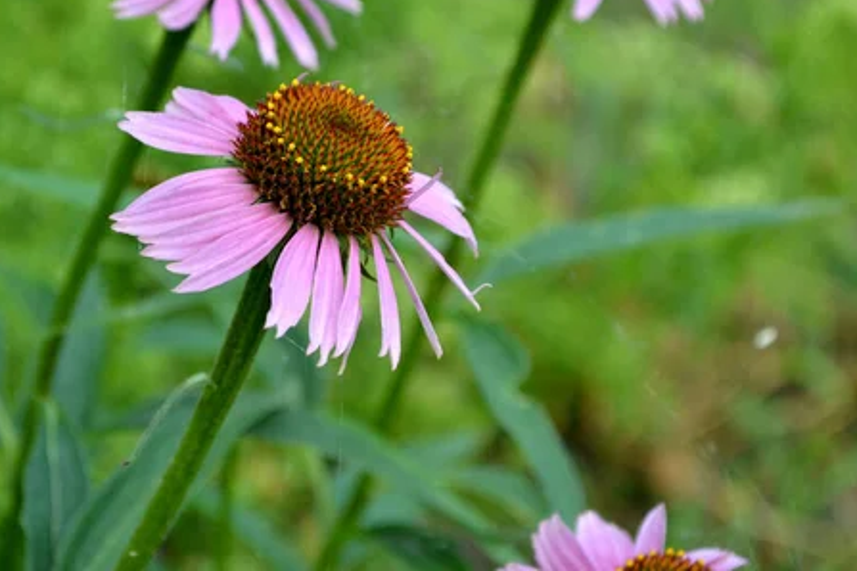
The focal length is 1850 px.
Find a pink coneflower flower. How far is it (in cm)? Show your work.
Location: (298, 204)
Edges: (121, 127), (474, 299)
Size in the image = √((474 − 121)² + (299 − 127)²) = 393 px
Actual size ≈ 7.0 cm
Depth = focal length × actual size ÷ size in the image = 1850 × 7.0 ÷ 393 = 33.0 cm
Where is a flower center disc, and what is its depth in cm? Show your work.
Location: (326, 158)
Edges: (248, 117), (405, 200)
Size in the image = √((405 − 248)² + (200 − 117)²) = 178 px
Actual size ≈ 3.2 cm
Depth = focal length × actual size ÷ size in the image = 1850 × 3.2 ÷ 178 = 33.3 cm
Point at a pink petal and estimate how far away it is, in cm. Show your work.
Location: (386, 303)
Edges: (376, 236), (393, 366)
Size in the image = √((393 − 376)² + (366 − 236)²) = 131 px
Actual size ≈ 2.3 cm
Depth = focal length × actual size ÷ size in the image = 1850 × 2.3 ÷ 131 = 32.5 cm
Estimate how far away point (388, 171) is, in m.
0.336
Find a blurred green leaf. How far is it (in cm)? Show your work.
Location: (639, 234)
Edges: (486, 269), (838, 204)
Size in the image = √((838 − 486)² + (269 − 204)²) = 358 px
Actual size ≈ 9.3 cm
Depth = focal length × actual size ÷ size in the image = 1850 × 9.3 ÷ 358 = 48.1 cm
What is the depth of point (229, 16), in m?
0.411
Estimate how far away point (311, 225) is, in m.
0.332
